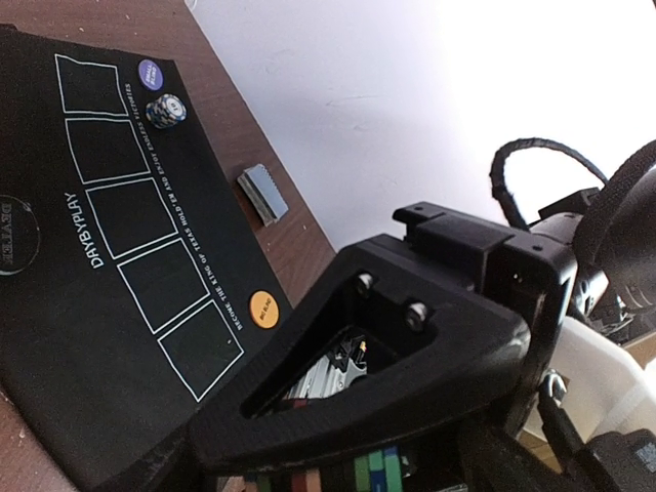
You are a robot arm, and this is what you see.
Question: I want to know how far point (x=314, y=100) is from the camera.
Answer: Approximately 65.0 cm.

Question: Depth reading at point (x=555, y=94)?
Answer: The depth is 55.2 cm.

Question: Which is closer to the camera if you compare point (x=103, y=56) and point (x=546, y=222)?
Answer: It's point (x=546, y=222).

Question: what depth is point (x=300, y=144) at
Answer: Close to 69.2 cm.

Question: From the camera, how far is point (x=424, y=24)?
Answer: Its depth is about 54.3 cm.

